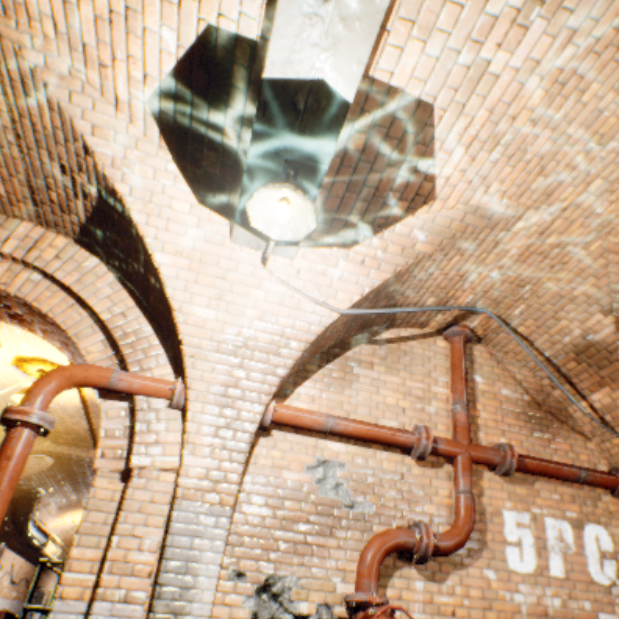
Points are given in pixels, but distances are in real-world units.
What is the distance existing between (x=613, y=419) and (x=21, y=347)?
7.58 meters

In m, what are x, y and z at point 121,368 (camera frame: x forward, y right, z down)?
(4.77, -1.72, 0.57)

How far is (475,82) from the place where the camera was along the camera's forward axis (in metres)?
3.44

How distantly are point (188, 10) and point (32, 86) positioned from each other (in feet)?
4.94

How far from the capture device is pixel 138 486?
13.5 ft

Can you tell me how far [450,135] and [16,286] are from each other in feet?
13.4

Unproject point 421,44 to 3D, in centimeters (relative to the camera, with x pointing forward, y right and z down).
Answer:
(321, 70, -159)

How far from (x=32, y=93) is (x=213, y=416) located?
2.80 m

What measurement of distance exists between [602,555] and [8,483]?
5.70 meters

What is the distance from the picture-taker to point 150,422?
4416 mm

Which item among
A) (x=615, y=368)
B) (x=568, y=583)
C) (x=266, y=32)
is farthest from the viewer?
(x=615, y=368)

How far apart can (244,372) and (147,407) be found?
888 mm

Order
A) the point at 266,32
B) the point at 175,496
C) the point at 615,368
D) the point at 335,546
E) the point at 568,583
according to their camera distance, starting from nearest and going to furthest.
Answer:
the point at 266,32 < the point at 175,496 < the point at 335,546 < the point at 568,583 < the point at 615,368

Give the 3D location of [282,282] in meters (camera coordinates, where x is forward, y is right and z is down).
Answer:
(4.61, -0.23, -0.22)

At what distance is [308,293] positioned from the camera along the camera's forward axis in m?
4.69

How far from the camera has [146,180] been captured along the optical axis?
433 cm

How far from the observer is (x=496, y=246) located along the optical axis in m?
4.78

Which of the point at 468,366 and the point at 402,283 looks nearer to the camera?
the point at 402,283

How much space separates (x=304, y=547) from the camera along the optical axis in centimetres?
423

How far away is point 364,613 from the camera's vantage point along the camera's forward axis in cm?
366

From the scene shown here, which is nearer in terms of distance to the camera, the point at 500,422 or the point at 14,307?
the point at 14,307

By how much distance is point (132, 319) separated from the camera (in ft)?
16.2

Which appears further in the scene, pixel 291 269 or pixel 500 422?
pixel 500 422
